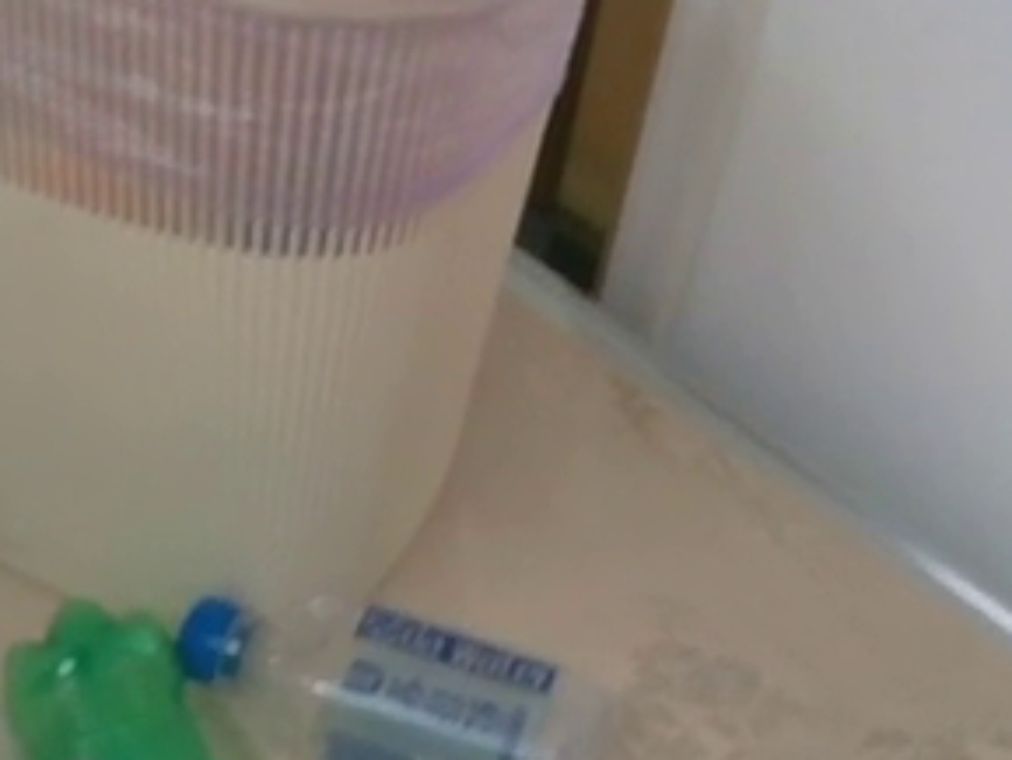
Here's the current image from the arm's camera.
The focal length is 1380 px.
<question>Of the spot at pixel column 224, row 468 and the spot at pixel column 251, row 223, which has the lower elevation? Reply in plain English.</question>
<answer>It's the spot at pixel column 224, row 468.</answer>
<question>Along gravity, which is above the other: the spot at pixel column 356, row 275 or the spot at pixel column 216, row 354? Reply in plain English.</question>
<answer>The spot at pixel column 356, row 275 is higher.</answer>
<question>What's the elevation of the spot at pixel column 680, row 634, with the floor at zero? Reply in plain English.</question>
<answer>It's 0 mm up.</answer>
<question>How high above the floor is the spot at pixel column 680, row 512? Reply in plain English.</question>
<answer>It's 0 mm up.</answer>
